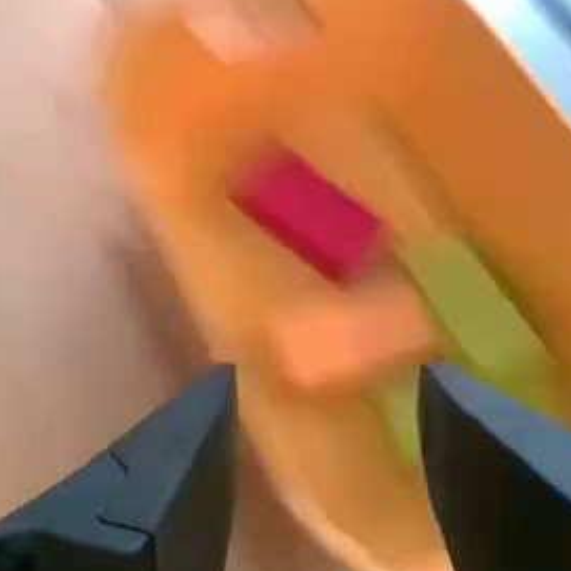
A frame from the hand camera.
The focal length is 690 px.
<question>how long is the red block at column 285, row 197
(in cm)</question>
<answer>5.7 centimeters.</answer>
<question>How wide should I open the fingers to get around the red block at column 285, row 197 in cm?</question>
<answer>3.0 centimeters.</answer>
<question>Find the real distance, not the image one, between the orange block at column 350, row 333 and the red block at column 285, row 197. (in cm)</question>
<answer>5.9 centimeters.</answer>
